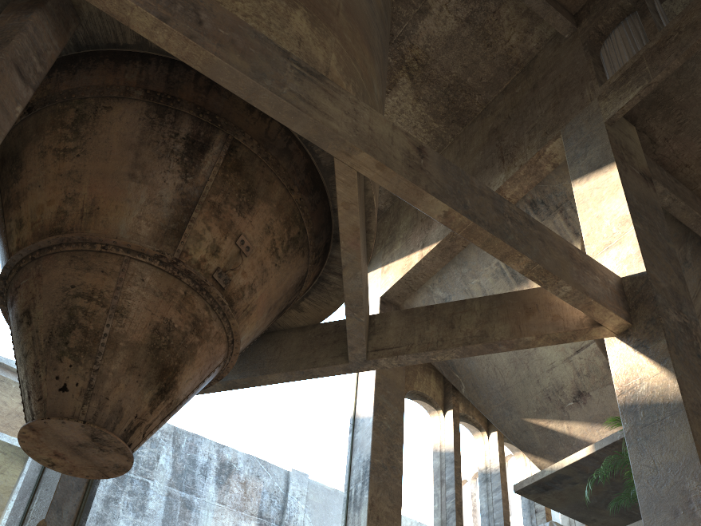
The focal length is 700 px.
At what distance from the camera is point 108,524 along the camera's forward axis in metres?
43.0

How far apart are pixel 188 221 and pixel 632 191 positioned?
16.3 feet

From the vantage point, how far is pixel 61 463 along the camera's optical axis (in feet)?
16.9

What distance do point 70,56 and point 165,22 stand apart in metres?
1.35

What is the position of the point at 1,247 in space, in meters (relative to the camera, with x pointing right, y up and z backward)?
(-2.84, 0.12, -5.81)

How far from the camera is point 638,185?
8.14m

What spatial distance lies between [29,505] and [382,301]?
21.1 feet

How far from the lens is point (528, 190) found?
1017cm

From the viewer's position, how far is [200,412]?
2540cm

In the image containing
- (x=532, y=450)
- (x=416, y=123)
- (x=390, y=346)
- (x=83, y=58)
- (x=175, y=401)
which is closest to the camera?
(x=175, y=401)

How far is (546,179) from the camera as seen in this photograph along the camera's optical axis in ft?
32.8

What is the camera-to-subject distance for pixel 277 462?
2638 centimetres

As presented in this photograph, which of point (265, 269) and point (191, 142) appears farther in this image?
point (265, 269)

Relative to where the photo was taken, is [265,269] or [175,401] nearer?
[175,401]

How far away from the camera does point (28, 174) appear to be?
18.6 ft

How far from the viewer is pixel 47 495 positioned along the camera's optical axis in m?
7.08

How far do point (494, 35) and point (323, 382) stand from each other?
20.0m

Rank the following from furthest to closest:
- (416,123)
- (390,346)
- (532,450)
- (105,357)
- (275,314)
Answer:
(416,123) → (532,450) → (390,346) → (275,314) → (105,357)

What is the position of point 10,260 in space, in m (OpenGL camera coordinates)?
(-2.61, 0.01, -5.46)

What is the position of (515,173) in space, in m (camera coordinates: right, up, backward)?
(2.30, 1.22, -10.00)

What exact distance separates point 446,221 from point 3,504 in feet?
144

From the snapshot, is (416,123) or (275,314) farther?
(416,123)

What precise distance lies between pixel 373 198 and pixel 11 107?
311 cm
